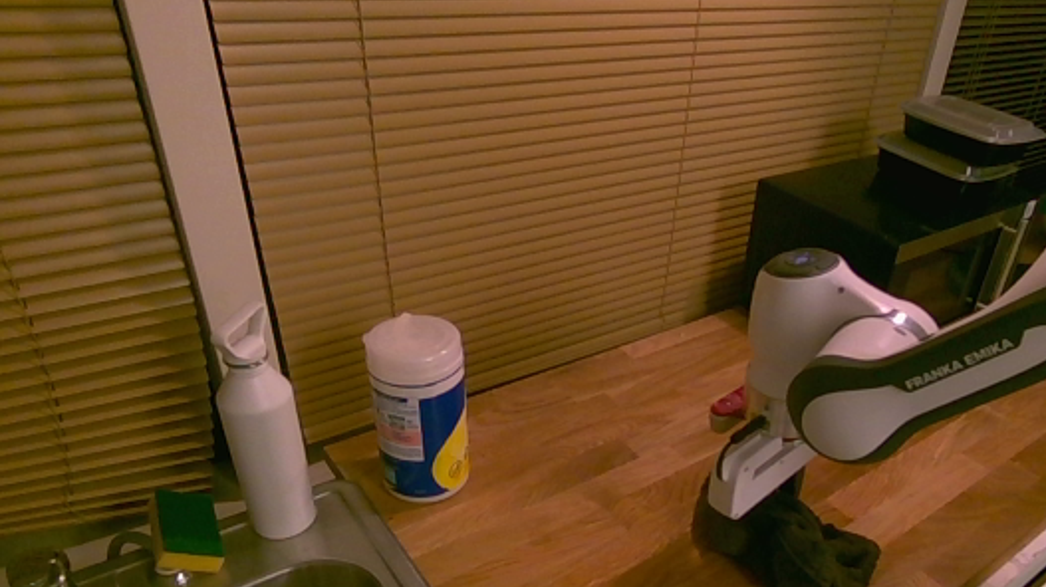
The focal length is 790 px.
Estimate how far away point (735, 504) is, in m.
0.80
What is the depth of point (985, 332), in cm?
56.3
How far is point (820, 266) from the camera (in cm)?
70.8
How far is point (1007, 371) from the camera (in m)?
0.57
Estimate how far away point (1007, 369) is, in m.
0.57
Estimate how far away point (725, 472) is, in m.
0.78
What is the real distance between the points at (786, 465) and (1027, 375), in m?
0.31
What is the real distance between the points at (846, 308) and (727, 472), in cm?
20.0
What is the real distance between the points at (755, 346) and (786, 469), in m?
0.15
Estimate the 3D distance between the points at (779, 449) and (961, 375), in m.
0.26
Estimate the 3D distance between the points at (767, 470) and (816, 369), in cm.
19.3
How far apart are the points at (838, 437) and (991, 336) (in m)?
0.14
